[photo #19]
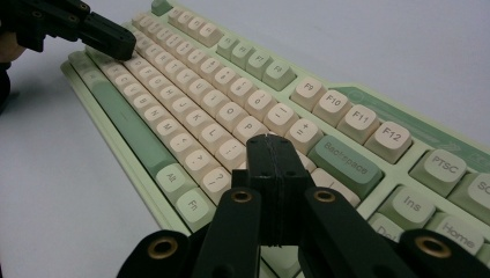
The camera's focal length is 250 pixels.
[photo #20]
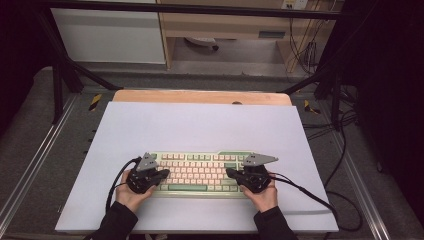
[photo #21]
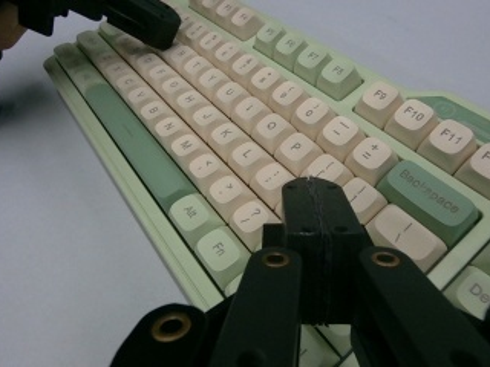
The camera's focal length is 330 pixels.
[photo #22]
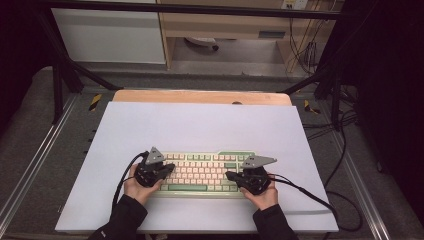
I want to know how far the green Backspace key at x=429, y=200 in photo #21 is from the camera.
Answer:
12.6 centimetres from the camera.
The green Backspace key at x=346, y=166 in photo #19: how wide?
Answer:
1.7 centimetres
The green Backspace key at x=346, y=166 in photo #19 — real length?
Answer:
Roughly 3.5 centimetres.
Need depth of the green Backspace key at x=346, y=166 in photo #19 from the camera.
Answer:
I'd estimate 13.0 centimetres.
